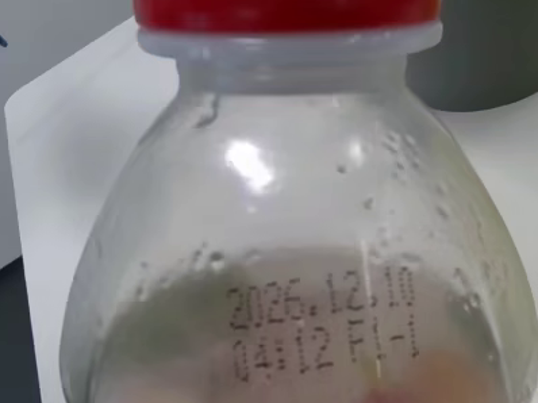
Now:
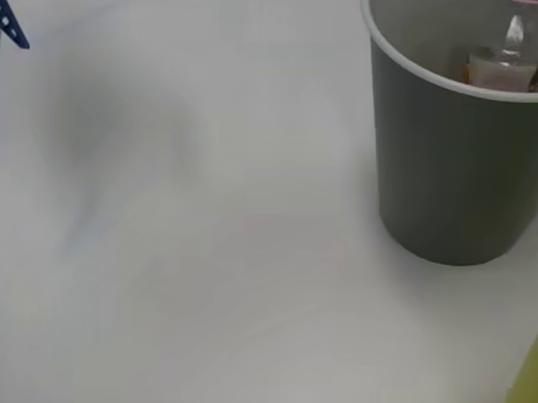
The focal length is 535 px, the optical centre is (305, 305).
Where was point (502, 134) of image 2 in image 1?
out of view
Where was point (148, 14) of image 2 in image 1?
[126, 72]
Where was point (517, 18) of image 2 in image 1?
out of view
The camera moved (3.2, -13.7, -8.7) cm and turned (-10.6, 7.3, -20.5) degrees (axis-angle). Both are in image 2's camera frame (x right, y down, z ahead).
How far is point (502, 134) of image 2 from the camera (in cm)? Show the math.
Same point in image 1: out of view, so can't triangulate
Estimated depth ≈ 35.3 cm
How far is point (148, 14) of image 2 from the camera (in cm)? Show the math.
Same point in image 1: (126, 72)
Lens distortion: small
Corrected for the turn = (126, 72) rotated by (10.6, -7.3, 20.5) degrees = (151, -143)
Disparity in y = -143 − 14 = -157 px
Pixels from centre = -143 − 305 = -448 px
Depth = (focal length × move down − pixels from centre × move ahead) / disparity = (535 × (-13.7) − (-448) × (-8.7)) / (-157) = (-7329.5 − 3897.6) / (-157) = -11227.1 / (-157) = 71.5 cm
